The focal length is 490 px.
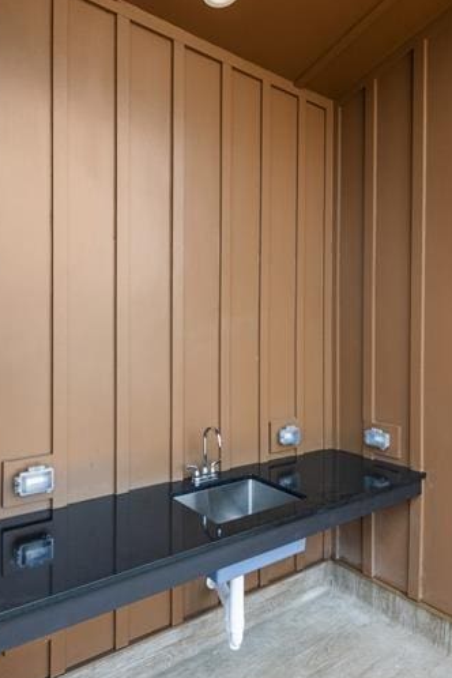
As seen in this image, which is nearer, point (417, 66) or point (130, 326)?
point (130, 326)

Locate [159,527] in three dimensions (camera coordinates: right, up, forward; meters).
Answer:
(-0.23, -0.65, 1.66)

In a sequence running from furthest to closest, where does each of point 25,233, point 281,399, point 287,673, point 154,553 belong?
1. point 281,399
2. point 287,673
3. point 25,233
4. point 154,553

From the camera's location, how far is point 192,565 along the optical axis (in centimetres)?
150

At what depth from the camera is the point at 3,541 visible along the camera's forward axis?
153 cm

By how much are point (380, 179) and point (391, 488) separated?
5.14 ft

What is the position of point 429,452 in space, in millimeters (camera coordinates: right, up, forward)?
(978, -550, 2370)

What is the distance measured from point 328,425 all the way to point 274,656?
3.95 ft

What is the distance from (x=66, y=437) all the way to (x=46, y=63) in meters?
1.39

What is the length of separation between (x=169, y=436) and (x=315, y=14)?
1977 millimetres

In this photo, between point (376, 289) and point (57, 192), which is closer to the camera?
point (57, 192)

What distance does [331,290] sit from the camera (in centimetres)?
285

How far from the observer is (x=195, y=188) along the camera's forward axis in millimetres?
2246

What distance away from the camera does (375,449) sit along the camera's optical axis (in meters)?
2.61

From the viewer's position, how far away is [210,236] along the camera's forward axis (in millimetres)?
2299

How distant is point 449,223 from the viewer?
232 cm

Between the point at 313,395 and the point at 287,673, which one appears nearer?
the point at 287,673

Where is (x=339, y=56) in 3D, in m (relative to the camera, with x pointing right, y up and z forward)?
(0.56, 1.40, 2.51)

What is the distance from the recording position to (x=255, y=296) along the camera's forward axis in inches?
97.7

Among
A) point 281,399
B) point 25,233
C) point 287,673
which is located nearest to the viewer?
point 25,233

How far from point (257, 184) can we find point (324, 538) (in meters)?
2.02

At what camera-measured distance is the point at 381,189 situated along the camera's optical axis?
262 cm

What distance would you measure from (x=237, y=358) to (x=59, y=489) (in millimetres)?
1033
